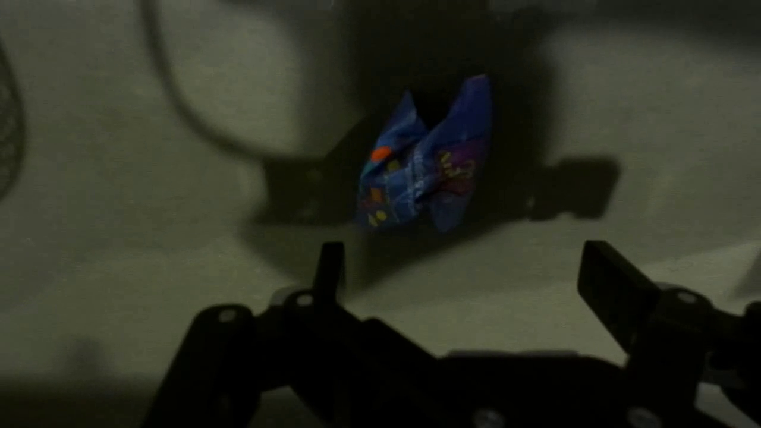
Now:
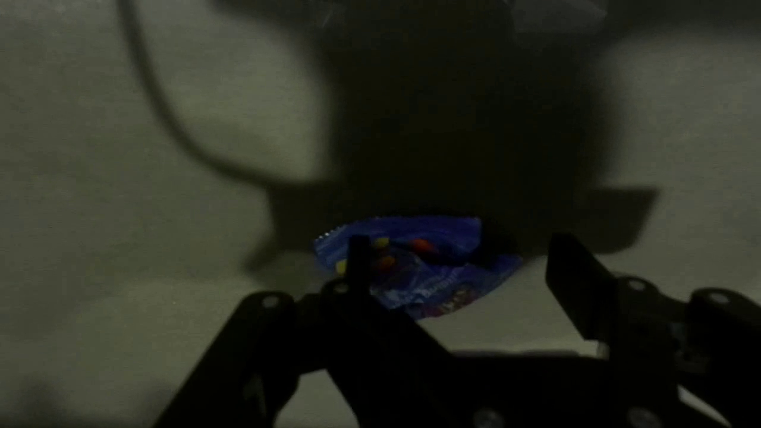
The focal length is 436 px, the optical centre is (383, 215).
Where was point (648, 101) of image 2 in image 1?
[660, 49]
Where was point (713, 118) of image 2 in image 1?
[717, 63]
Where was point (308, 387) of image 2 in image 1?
hidden
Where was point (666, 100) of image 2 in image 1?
[676, 47]
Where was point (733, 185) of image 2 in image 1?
[734, 126]
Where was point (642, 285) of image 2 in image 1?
on the gripper
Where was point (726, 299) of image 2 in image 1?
on the gripper
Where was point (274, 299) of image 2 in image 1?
on the gripper
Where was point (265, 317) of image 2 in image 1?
on the gripper
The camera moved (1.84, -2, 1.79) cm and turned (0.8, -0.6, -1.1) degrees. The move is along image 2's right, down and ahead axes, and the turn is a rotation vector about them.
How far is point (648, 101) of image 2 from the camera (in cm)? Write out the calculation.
Match in image 1: (660, 49)
Lens distortion: small
With the camera's turn undone = (660, 49) rotated by (-0.8, 0.6, 1.1) degrees = (668, 60)
Disparity in y = 60 - 101 = -41 px
Pixels from centre = 60 - 215 = -155 px
Depth = (focal length · move down - pixels from centre · move ahead) / disparity = (436 · (-2) - (-155) · 1.79) / (-41) = (-872 - (-277.45)) / (-41) = -594.55 / (-41) = 14.5 cm
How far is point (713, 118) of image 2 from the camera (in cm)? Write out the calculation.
Match in image 1: (717, 63)
Lens distortion: small
With the camera's turn undone = (717, 63) rotated by (-0.8, 0.6, 1.1) degrees = (726, 75)
Disparity in y = 75 - 118 = -43 px
Pixels from centre = 75 - 215 = -140 px
Depth = (focal length · move down - pixels from centre · move ahead) / disparity = (436 · (-2) - (-140) · 1.79) / (-43) = (-872 - (-250.6)) / (-43) = -621.4 / (-43) = 14.5 cm
